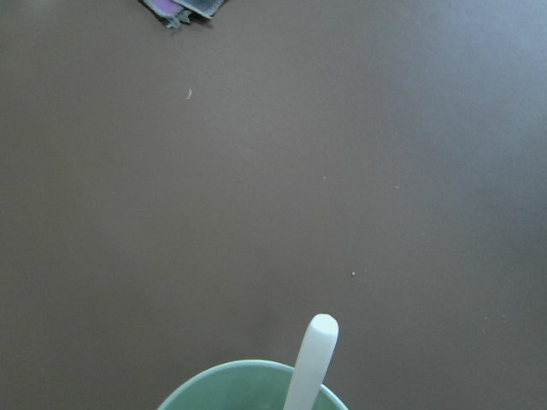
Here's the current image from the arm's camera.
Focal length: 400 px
**which of the surface at 144,143 and the surface at 51,359 does the camera see from farther away**
The surface at 144,143

**What's the distance to the surface at 303,355 from the camera position? Use mm.**
177 mm

**I'm trying to figure out if the surface at 115,55 or the surface at 26,232 is closer to the camera. Which?**
The surface at 26,232

**What's the distance to the surface at 355,107 from the camera position? Use mm.**
329 mm

**How far is the surface at 521,313 from me, looking through this camera? Use mm.**
263 mm

**How far does the surface at 26,232 sit from the surface at 115,55? Use mm.**
179 mm

**Length of the straight line joining the surface at 521,313 and the surface at 303,355? Use mm.**
175 mm

